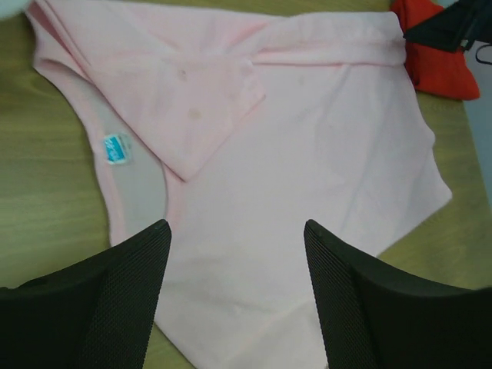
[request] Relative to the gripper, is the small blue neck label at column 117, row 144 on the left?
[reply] Yes
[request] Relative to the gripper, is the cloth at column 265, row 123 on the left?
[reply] No
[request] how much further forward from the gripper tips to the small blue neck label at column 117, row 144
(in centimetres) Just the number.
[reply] 12.1
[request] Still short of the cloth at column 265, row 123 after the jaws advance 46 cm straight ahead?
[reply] No
